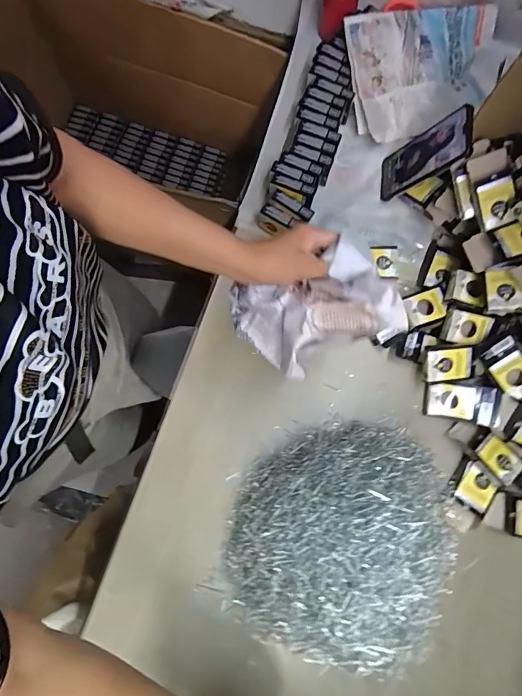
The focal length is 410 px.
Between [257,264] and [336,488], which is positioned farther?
[336,488]

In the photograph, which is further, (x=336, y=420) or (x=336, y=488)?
(x=336, y=420)

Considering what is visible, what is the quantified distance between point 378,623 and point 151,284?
1.237 m

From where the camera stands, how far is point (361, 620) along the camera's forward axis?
0.429 metres

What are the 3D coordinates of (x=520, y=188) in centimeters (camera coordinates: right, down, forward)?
(37.2, -22.8, 58.4)

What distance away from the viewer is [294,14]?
0.798 metres

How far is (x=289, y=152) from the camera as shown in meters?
0.647

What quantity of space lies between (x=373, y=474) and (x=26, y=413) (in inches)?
15.01

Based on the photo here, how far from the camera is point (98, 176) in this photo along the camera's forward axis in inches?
15.93

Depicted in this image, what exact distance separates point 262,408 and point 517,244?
43.0 centimetres

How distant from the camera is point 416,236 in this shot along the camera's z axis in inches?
27.49

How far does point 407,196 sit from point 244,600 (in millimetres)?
652

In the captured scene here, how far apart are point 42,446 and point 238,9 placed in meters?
0.923

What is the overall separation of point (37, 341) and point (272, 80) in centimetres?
80.2

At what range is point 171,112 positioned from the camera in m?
1.035

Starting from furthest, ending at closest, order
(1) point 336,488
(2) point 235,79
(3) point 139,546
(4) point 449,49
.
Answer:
(2) point 235,79, (4) point 449,49, (3) point 139,546, (1) point 336,488

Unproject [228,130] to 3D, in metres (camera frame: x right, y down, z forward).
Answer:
(-0.083, -0.550, 1.029)

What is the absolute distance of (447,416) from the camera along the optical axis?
1.988 ft

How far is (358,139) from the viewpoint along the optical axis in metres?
0.703

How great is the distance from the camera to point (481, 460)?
57.7 centimetres

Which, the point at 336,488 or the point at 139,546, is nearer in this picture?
the point at 336,488

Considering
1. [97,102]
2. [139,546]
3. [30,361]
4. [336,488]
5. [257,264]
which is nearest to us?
[30,361]

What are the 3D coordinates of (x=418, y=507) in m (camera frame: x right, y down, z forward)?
(0.180, 0.182, 0.464)
